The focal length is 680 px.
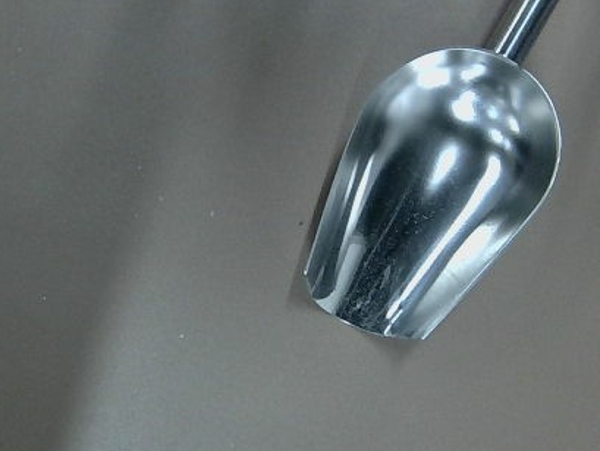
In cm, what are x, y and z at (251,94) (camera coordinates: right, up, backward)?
(-2.5, 6.7, -34.5)

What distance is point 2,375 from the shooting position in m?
0.331

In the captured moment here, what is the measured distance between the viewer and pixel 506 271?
366 mm

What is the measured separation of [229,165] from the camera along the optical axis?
344 mm

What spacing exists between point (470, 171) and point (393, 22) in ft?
0.293

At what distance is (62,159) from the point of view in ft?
1.088

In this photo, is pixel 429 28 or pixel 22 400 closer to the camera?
pixel 22 400

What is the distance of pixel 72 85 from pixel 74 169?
0.042 metres

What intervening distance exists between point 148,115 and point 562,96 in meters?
0.219

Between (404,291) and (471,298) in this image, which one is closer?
(404,291)

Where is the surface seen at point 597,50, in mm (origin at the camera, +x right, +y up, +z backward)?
(160, 94, -371)

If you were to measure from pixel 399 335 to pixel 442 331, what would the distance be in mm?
31

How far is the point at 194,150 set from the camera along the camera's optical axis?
1.119 feet

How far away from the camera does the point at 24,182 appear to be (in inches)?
12.96

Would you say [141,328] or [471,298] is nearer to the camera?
[141,328]

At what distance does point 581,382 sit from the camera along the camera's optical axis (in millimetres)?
376

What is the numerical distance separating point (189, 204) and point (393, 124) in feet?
0.357

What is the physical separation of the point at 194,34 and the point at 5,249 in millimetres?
143

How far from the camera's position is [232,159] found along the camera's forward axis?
1.130ft

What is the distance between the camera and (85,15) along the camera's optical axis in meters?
0.331

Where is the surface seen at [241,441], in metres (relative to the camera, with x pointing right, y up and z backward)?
(-0.030, -0.110, -0.350)
